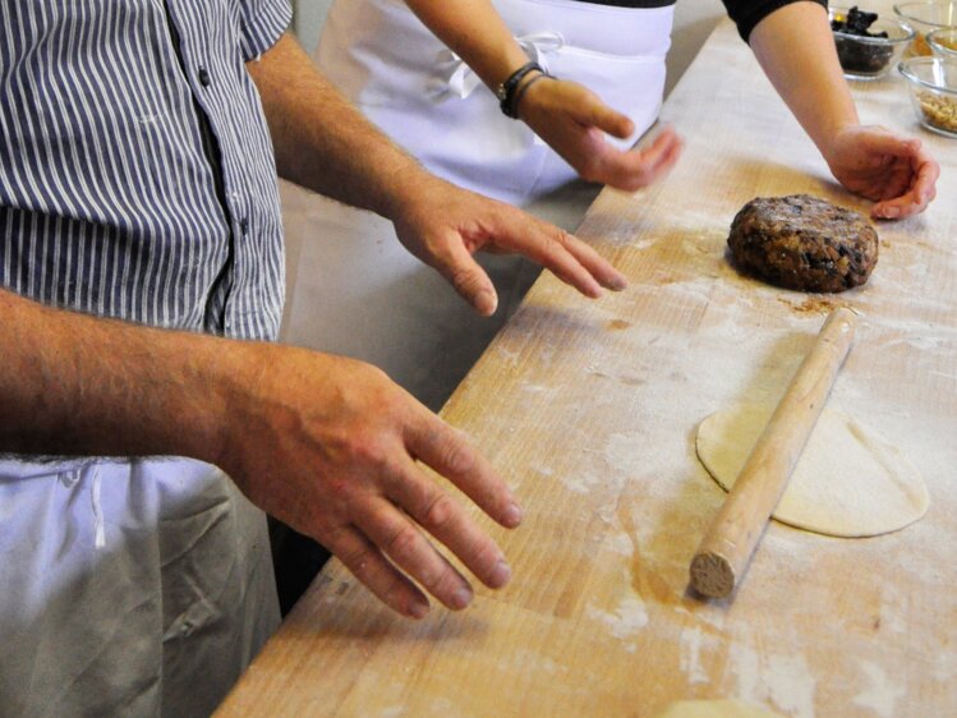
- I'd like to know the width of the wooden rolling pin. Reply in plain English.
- I'd put it at 0.03 m.
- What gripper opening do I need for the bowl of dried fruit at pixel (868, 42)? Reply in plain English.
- It measures about 0.10 m.
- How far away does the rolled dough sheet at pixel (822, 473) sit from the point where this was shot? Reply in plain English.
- 1.20 m or so.
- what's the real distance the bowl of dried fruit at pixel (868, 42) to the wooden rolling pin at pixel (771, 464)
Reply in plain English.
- Best guess: 0.97 m.
